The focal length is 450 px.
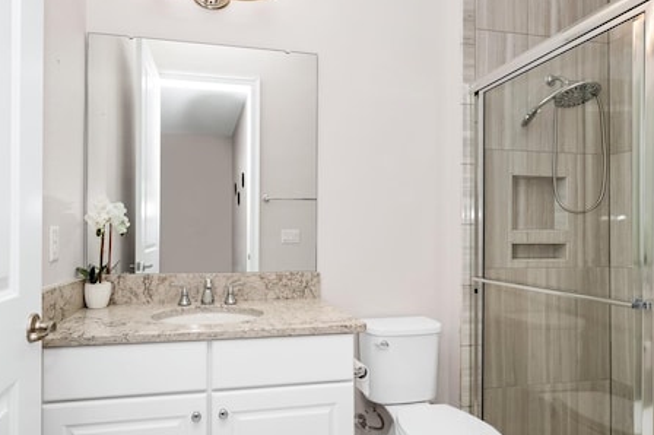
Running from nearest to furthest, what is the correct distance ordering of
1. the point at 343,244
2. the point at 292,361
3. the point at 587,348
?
the point at 292,361
the point at 587,348
the point at 343,244

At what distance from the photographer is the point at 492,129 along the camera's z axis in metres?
2.09

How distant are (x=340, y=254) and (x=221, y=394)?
0.89 m

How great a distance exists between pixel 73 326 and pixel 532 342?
5.68ft

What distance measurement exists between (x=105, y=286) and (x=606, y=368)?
5.99 ft

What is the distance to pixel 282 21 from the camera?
6.58 feet

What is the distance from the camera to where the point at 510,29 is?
2235 mm

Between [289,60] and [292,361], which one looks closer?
[292,361]

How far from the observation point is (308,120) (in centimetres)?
202

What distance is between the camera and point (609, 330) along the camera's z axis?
64.7 inches

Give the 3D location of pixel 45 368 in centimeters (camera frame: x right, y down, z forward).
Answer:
(-79, 42, 119)

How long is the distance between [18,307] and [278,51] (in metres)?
1.52

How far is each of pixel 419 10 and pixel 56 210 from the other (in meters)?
1.81

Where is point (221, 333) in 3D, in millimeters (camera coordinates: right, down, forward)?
(-323, 351, 1337)

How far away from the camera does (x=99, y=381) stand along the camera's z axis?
1.23m

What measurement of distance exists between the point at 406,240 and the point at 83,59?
157cm

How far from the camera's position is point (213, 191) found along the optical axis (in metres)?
1.91

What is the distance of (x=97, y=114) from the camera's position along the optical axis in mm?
1749

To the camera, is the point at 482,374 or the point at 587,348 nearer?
the point at 587,348

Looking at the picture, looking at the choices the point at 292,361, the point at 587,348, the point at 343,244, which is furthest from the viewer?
the point at 343,244

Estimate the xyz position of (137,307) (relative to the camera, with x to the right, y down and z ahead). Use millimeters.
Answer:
(-747, 354, 1713)

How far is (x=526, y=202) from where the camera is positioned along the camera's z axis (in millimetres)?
1942
